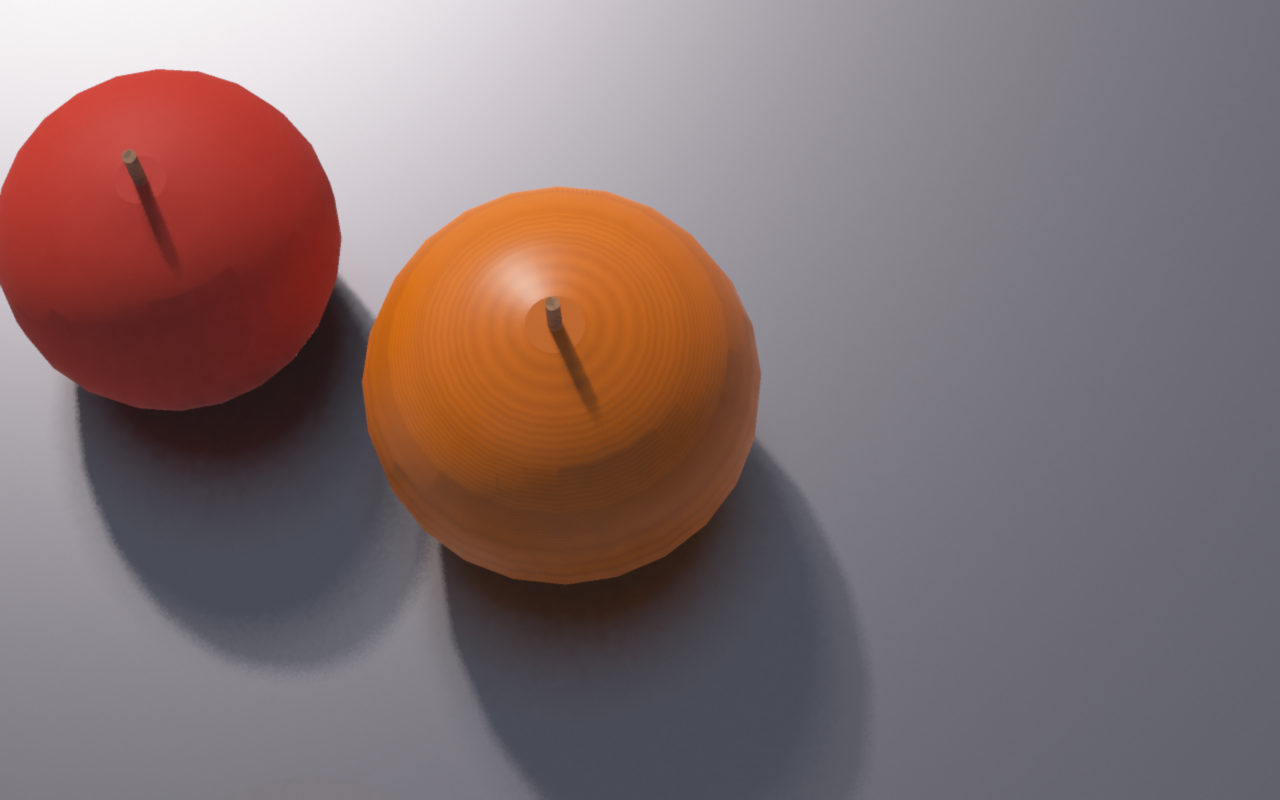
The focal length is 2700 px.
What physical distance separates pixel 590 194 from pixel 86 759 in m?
0.139

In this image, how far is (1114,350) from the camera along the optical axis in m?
0.516

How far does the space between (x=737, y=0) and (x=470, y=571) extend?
0.421ft

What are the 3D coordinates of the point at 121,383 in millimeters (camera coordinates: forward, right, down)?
(479, -92, -3)

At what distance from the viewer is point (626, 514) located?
1.496 feet

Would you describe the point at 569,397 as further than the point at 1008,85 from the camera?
No

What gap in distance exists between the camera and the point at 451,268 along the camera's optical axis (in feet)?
1.507

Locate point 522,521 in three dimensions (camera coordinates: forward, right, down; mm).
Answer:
(455, -20, 21)

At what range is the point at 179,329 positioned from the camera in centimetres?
46.9

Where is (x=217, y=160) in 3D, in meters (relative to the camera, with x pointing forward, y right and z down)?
(0.470, -0.074, -0.042)

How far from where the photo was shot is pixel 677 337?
0.454 meters

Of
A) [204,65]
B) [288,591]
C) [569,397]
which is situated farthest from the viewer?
[204,65]

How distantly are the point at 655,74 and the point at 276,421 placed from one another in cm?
10.2

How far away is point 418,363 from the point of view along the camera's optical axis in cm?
45.6

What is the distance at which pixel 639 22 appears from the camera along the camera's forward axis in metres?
0.539

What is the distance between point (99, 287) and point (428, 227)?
0.080 metres

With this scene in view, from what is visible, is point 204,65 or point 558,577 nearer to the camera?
point 558,577

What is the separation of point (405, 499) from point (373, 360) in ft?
0.082

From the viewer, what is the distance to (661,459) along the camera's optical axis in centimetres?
45.3

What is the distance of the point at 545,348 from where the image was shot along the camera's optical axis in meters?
0.449

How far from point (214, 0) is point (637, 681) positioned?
163 millimetres

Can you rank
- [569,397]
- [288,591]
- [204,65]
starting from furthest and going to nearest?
[204,65] > [288,591] > [569,397]
